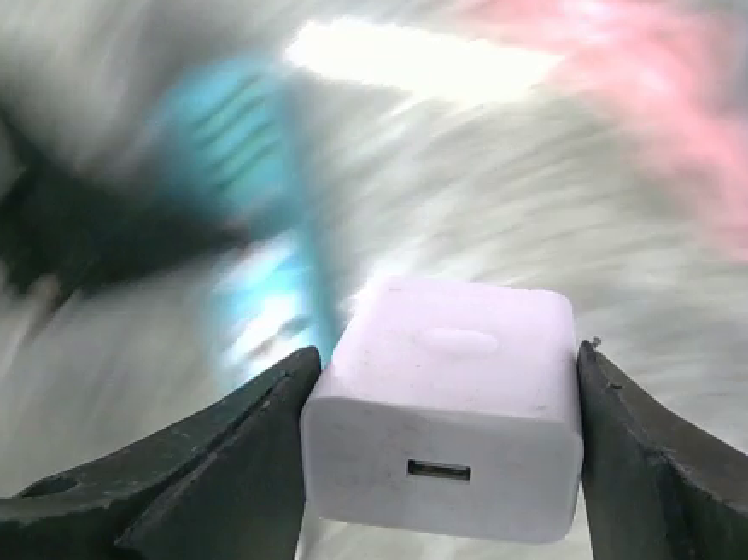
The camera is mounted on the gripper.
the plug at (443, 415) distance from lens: 12.1cm
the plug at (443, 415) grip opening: 4.9cm
